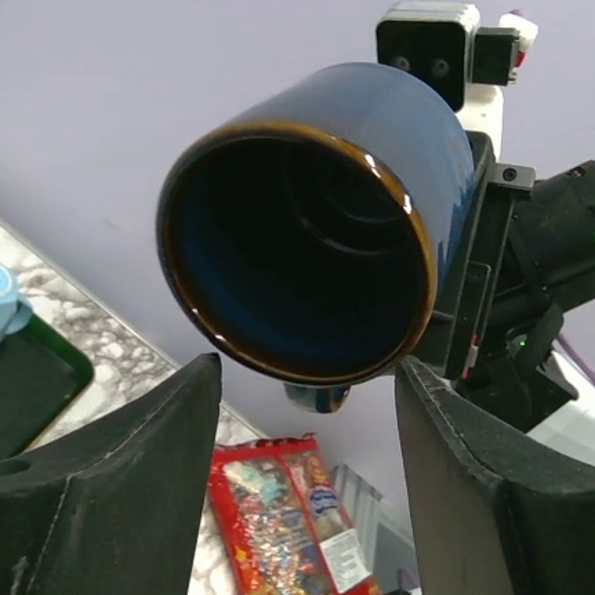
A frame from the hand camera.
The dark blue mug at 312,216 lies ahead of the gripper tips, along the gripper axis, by 4.5 centimetres.
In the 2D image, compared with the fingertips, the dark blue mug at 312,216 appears higher.
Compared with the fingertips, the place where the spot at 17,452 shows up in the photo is lower.
